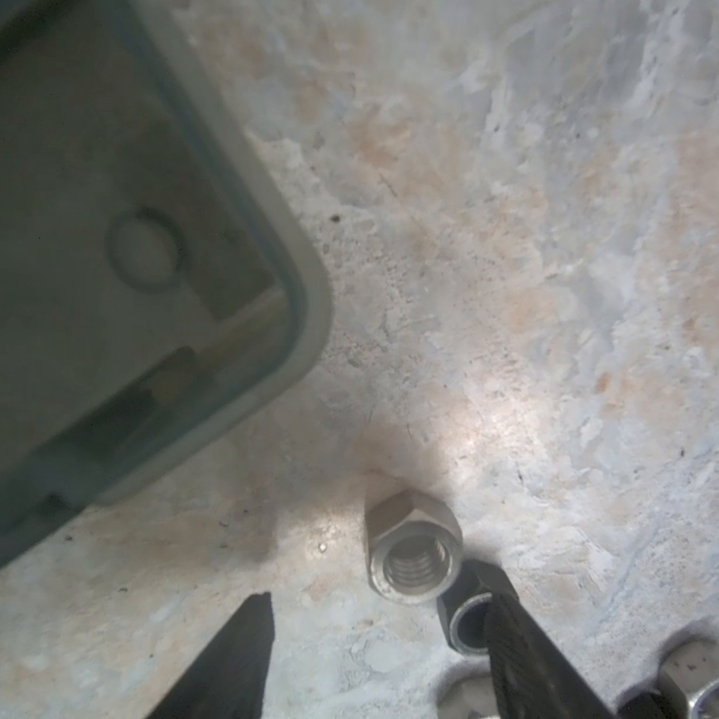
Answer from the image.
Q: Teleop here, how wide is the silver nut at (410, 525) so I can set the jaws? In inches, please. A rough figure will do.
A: 1 inch, roughly.
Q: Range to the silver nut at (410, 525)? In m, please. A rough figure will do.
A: It's roughly 0.10 meters from the lens.
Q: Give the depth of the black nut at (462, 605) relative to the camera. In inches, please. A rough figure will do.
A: The black nut at (462, 605) sits about 4 inches away.
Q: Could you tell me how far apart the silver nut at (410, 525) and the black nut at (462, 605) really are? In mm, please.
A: My estimate is 26 millimeters.
